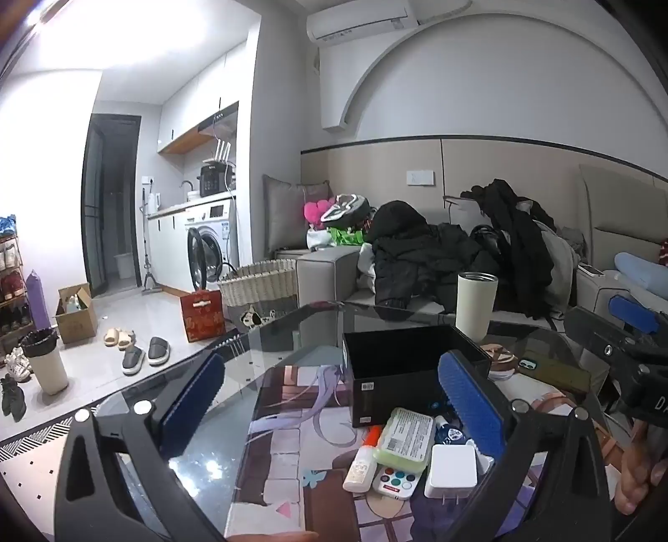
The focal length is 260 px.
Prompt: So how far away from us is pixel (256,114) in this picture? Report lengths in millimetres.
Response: approximately 1366 millimetres

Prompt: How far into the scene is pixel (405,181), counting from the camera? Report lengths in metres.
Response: approximately 1.494 metres

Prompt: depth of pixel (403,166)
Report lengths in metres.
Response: approximately 1.483 metres

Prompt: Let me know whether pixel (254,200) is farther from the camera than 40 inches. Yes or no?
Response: yes

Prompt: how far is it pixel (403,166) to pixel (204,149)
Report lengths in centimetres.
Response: approximately 228.2 centimetres

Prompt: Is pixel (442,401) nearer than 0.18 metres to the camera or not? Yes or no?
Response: no

